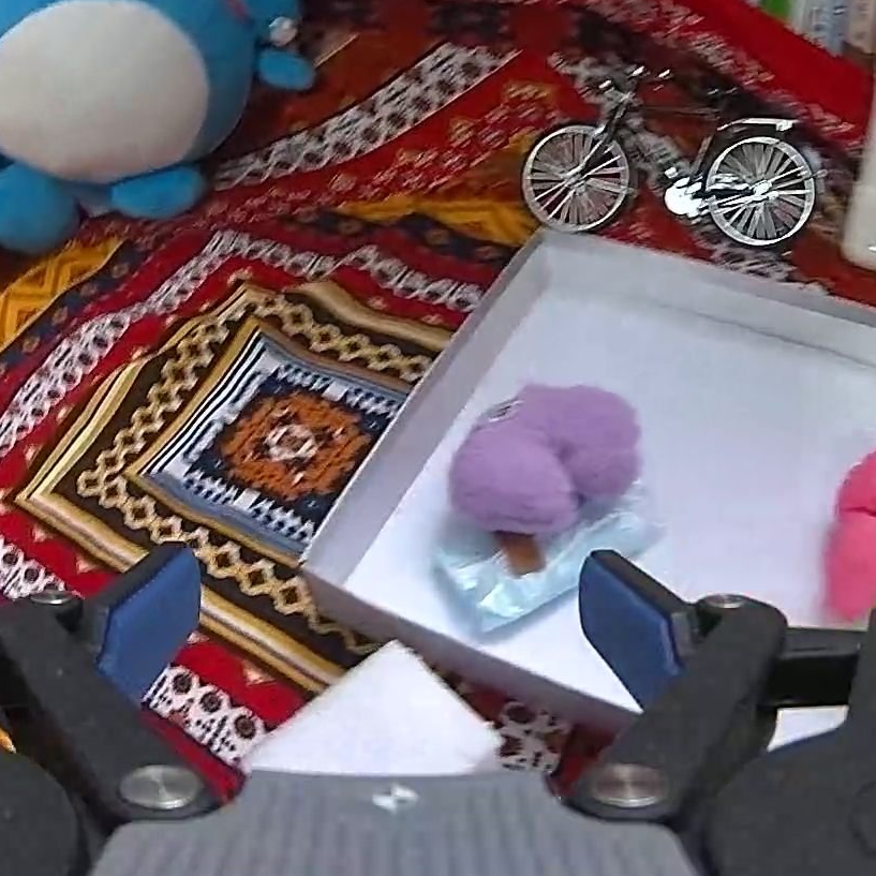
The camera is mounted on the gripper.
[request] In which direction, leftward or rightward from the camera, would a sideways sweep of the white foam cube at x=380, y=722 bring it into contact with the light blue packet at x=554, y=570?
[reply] rightward
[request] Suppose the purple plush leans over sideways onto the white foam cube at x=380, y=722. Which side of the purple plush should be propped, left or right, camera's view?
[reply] left
